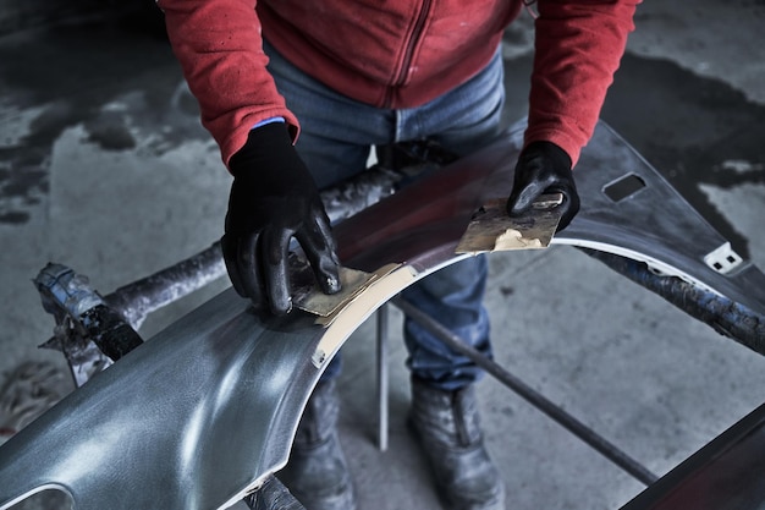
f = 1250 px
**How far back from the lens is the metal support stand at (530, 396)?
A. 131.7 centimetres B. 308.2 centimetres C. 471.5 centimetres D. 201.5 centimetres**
D. 201.5 centimetres

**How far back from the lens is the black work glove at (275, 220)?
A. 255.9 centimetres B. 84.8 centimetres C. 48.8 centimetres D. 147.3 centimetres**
D. 147.3 centimetres

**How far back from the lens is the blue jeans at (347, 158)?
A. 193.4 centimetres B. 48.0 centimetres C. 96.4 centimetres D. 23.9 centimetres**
A. 193.4 centimetres

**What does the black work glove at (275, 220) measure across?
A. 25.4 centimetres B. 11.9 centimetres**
B. 11.9 centimetres

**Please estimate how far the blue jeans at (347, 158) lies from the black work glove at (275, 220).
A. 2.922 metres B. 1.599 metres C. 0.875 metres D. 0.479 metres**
D. 0.479 metres

